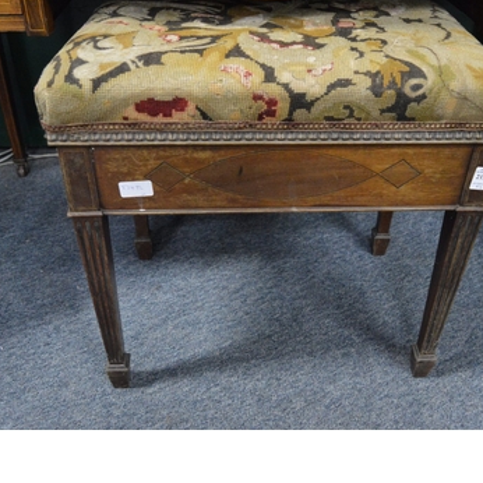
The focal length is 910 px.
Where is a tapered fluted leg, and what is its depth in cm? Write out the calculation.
Location: (103, 291)
Edges: (88, 215), (122, 385)
Span in pixels = √((122 − 88)² + (385 − 215)²) = 173 px
Real span ≈ 22.7 cm
Depth = focal length × real span ÷ span in pixels = 910 × 22.7 ÷ 173 = 119.4 cm
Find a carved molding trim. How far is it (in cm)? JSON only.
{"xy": [275, 131], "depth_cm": 104.8}
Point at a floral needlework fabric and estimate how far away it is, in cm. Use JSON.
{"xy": [278, 66], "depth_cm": 103.4}
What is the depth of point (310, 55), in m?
1.051
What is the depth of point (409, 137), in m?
1.056
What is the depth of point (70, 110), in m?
1.020
